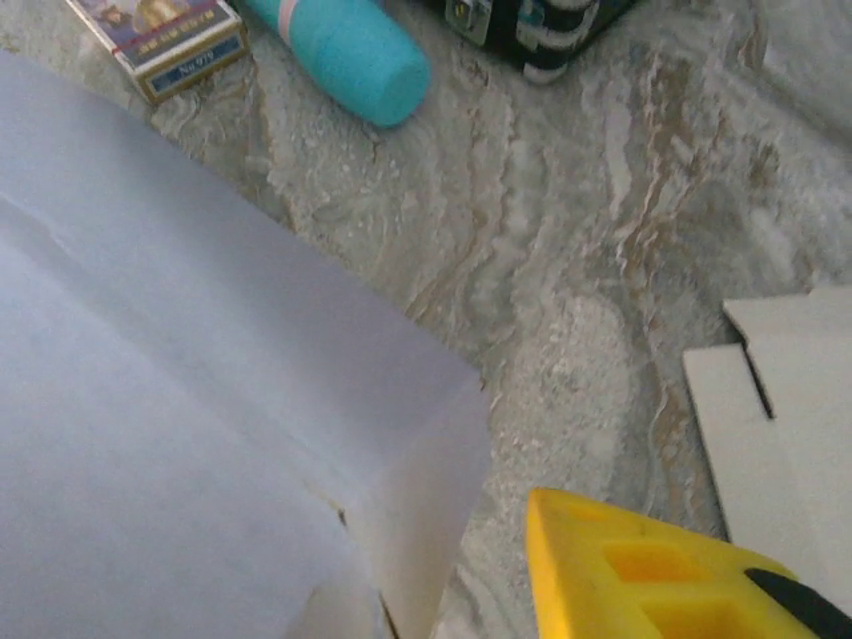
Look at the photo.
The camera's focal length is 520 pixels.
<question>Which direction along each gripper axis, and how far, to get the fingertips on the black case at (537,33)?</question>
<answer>right: 5.0 cm, up: 9.0 cm, forward: 20.1 cm</answer>
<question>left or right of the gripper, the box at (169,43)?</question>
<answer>left</answer>
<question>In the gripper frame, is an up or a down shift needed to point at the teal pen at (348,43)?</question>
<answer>up</answer>
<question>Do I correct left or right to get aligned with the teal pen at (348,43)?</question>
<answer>left</answer>
